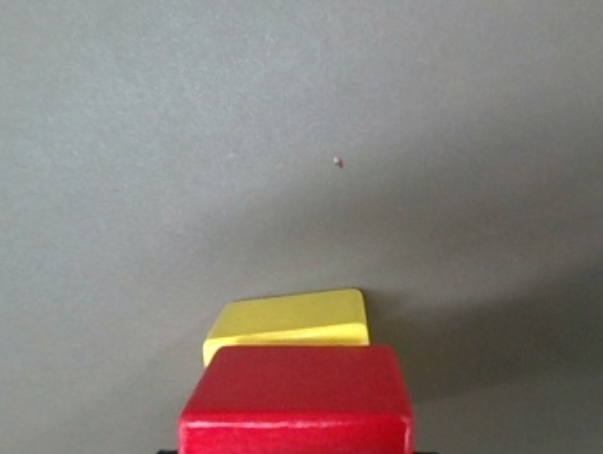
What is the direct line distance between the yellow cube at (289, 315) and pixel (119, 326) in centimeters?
7.0 centimeters
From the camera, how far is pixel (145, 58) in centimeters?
23.7 centimeters
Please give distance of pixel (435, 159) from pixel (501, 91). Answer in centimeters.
3.3 centimeters
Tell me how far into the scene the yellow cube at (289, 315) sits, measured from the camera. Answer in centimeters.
22.1 centimeters
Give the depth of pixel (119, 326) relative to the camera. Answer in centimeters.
25.0 centimeters
